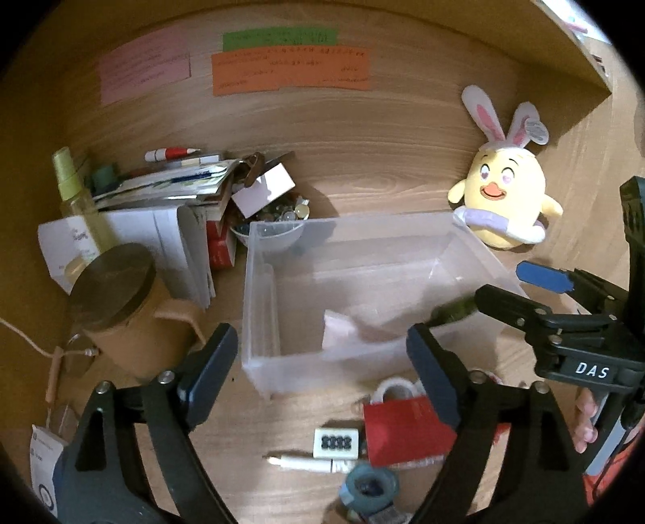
Of the spot at (338, 458) and the spot at (349, 140), nearest the camera position is the spot at (338, 458).
For the spot at (389, 395) versus the spot at (517, 327), closer to the camera is the spot at (517, 327).
The estimated depth of the spot at (475, 171) from the camera is 13.5 inches.
The scene depth at the spot at (448, 321) is 8.3 inches.
From the viewpoint of this photo, the spot at (153, 254) is 7.6 inches away.
